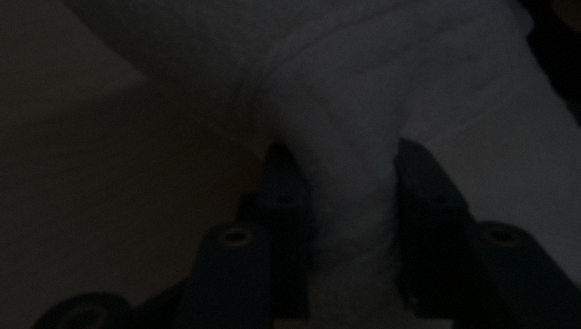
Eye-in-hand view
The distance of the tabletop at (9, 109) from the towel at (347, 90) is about 0.174 m.
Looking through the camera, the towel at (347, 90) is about 0.090 m away.
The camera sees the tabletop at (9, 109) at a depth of 0.192 m.
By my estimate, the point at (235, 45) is 0.089 m from the camera.
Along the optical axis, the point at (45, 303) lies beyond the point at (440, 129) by 0.029 m.
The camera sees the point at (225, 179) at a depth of 0.207 m.
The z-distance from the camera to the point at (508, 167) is 0.138 m.
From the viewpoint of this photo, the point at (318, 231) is 0.090 m away.
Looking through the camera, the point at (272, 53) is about 0.089 m away.
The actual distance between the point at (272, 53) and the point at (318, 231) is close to 0.039 m.
